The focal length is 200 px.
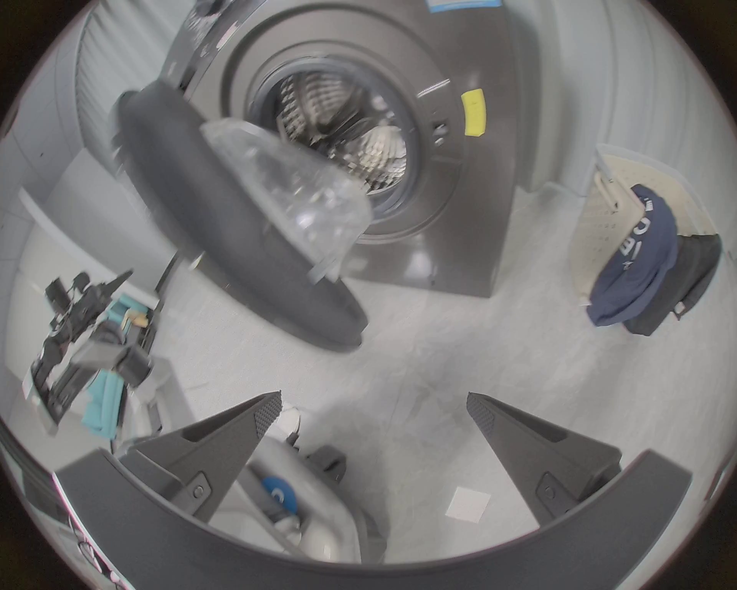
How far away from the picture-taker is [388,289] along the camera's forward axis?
0.682 meters

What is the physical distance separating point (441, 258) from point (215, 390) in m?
1.159

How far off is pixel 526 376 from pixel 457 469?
0.287 m

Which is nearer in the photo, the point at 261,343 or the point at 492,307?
the point at 492,307

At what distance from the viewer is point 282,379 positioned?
2.221 ft

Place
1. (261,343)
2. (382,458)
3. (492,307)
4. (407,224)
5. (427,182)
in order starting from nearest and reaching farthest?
(427,182)
(407,224)
(382,458)
(492,307)
(261,343)

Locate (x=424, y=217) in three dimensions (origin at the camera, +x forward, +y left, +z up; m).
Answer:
(0.352, -0.103, 0.143)

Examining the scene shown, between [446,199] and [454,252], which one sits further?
[454,252]

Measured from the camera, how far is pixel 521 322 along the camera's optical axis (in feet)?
1.520

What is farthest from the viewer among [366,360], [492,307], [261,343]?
[261,343]

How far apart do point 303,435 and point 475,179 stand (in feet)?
2.557

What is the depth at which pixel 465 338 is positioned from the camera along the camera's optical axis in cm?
51.0

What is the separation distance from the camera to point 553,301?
0.443m

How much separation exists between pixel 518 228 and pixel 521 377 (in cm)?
50.0

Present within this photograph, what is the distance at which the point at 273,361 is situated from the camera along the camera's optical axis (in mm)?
732

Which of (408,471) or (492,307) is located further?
(492,307)

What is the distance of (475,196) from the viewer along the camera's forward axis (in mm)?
266

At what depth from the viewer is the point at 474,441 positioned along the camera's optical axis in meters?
0.380

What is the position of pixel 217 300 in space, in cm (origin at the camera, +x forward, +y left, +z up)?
(116.9, 103.7, -3.8)

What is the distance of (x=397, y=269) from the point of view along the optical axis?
555 mm

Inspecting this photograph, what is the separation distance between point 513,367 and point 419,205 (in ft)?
1.481

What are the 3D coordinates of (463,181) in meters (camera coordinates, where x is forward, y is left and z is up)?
(0.252, -0.138, 0.167)

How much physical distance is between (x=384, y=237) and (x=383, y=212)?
7.7 centimetres
